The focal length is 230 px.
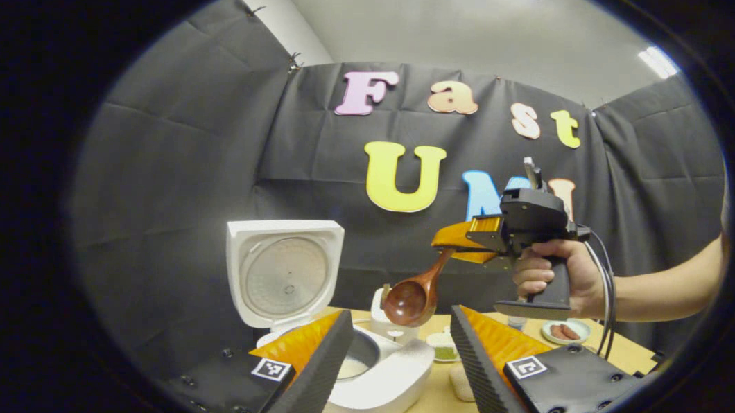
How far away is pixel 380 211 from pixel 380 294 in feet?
1.276

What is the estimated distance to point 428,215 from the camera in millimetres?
895

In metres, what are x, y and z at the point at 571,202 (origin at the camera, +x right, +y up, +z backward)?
(1.046, 0.039, -0.787)

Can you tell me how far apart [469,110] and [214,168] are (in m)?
1.177

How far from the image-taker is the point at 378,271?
35.28 inches

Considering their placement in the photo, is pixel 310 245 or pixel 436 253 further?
pixel 436 253

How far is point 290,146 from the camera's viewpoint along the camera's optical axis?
3.207 feet

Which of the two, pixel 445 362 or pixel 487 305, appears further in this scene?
pixel 487 305

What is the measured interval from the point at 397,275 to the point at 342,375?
56.2 centimetres

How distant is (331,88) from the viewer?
0.997 meters

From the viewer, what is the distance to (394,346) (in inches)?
15.31

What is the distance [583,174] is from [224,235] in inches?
71.98

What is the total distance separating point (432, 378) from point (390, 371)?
0.270m

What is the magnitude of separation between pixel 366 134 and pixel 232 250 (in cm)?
82.4

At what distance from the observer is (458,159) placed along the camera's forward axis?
903 millimetres

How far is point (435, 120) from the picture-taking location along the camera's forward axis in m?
0.931

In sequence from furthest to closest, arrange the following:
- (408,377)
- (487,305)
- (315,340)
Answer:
1. (487,305)
2. (408,377)
3. (315,340)

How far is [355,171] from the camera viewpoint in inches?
37.09

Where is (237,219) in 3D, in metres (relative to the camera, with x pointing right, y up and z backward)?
(-0.572, -0.056, -0.847)

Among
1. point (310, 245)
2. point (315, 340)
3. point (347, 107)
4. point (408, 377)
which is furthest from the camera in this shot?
point (347, 107)

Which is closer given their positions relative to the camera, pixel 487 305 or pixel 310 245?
pixel 310 245

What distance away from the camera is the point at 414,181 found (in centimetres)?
91.9

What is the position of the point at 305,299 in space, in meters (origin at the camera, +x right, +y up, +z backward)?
(-0.151, -0.241, -0.459)
